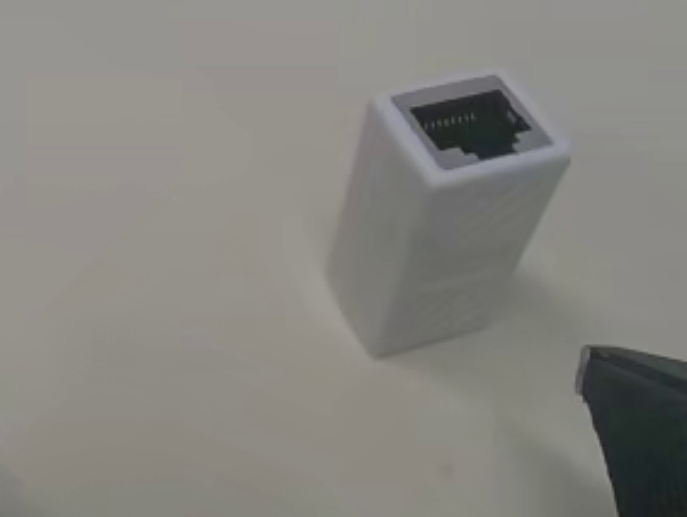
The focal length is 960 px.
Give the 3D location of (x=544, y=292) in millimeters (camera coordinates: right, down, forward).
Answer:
(29, 5, 145)

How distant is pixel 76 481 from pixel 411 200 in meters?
0.05

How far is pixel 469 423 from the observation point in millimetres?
129

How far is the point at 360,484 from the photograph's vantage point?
120mm

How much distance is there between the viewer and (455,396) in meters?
0.13

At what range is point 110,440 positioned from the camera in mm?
117

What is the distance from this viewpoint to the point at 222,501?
0.375ft

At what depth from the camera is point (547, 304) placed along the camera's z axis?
144mm

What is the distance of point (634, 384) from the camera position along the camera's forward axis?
9.5cm

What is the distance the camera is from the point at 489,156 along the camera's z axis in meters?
0.12

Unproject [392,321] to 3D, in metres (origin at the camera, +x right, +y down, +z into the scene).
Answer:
(0.006, 0.008, 0.127)

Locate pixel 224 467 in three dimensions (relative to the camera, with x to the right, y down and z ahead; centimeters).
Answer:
(-1.5, 2.6, 11.8)

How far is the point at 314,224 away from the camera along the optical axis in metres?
0.15

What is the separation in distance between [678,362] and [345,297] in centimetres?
5.0

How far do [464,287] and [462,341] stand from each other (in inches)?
0.49
